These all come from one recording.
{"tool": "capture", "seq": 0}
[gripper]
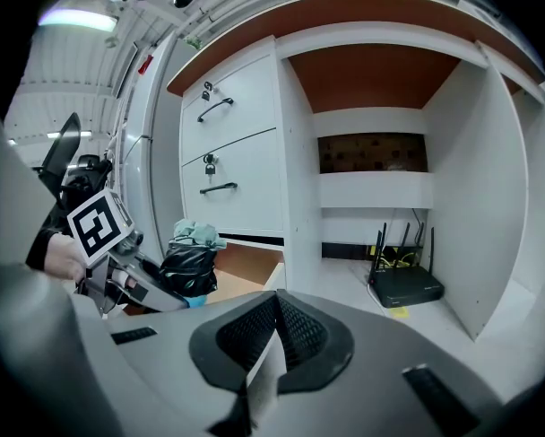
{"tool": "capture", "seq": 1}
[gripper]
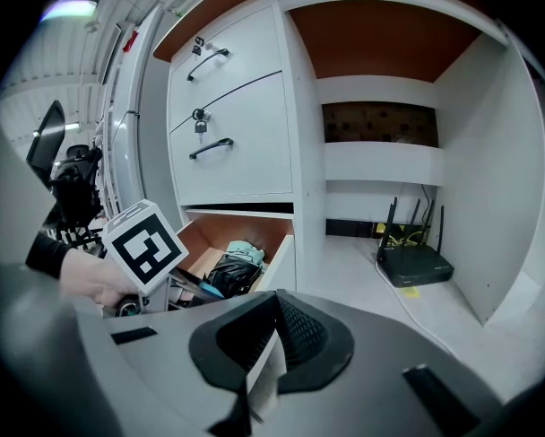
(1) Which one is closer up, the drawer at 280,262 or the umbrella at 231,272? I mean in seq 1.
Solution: the drawer
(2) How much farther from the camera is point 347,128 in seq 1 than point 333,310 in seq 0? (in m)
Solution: 0.453 metres
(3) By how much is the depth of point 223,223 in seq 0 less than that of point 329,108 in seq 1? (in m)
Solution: 0.234 metres
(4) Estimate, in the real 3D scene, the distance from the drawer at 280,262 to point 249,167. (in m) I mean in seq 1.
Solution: 0.141 metres
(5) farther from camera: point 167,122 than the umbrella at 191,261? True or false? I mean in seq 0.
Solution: true
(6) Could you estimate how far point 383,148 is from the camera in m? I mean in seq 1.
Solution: 0.377 metres
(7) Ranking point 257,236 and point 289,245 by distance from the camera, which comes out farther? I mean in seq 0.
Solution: point 257,236
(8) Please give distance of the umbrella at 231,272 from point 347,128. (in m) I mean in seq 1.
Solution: 0.733 metres
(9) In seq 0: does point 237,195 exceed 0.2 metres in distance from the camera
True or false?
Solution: true
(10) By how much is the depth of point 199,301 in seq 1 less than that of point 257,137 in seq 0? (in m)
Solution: 0.071 metres
